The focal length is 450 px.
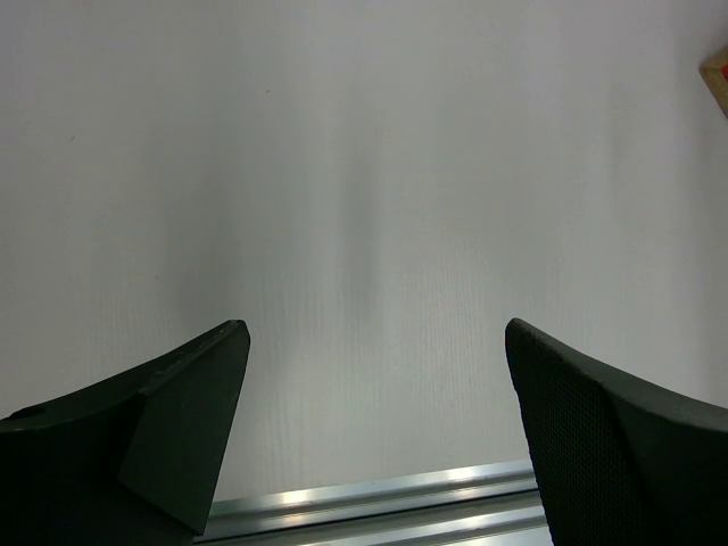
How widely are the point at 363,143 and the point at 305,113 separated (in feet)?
0.160

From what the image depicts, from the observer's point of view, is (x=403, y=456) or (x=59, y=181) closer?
(x=59, y=181)

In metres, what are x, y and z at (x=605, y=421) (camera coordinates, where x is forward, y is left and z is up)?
(0.081, -0.044, -0.027)

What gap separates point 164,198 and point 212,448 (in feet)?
0.778

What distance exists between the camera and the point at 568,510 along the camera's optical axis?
0.324 ft

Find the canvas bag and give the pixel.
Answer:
[717, 80]

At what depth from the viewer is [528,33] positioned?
1.221ft

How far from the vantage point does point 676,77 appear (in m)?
0.406

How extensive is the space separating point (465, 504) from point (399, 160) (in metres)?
0.284

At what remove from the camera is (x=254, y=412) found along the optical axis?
1.063 ft

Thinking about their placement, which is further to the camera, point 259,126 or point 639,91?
point 639,91

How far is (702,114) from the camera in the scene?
0.413 metres

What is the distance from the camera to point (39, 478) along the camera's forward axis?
0.062 metres

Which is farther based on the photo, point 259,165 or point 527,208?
point 527,208

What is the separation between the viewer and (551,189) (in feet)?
1.236

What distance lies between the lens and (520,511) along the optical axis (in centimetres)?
37.1

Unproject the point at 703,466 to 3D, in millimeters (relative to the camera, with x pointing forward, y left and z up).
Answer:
(56, -43, -25)

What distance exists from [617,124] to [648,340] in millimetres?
197
